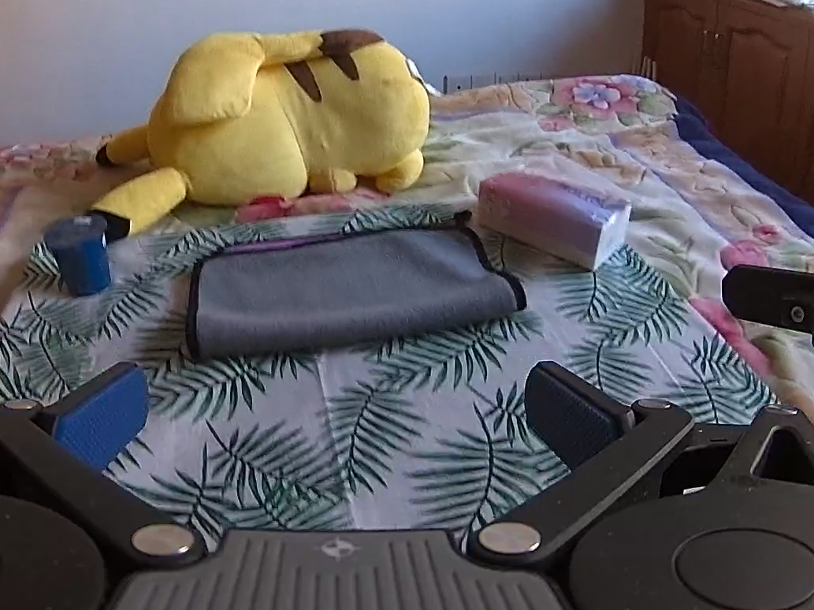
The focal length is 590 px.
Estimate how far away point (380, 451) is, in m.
0.381
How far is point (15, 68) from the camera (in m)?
1.590
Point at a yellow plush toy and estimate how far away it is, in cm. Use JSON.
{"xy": [288, 126], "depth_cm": 75.0}
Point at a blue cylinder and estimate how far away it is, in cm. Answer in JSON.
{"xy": [83, 256], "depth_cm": 54.0}
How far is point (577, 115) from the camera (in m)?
1.009
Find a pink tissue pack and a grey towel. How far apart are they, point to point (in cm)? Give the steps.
Pink tissue pack: at (552, 217), depth ≈ 57.7 cm
Grey towel: at (347, 288), depth ≈ 54.2 cm
Difference across the image ≈ 22.1 cm
Depth difference = 57.7 - 54.2 = 3.5 cm
Straight-line distance = sqrt(difference across the image^2 + depth difference^2) = sqrt(22.1^2 + 3.5^2) = 22.4 cm
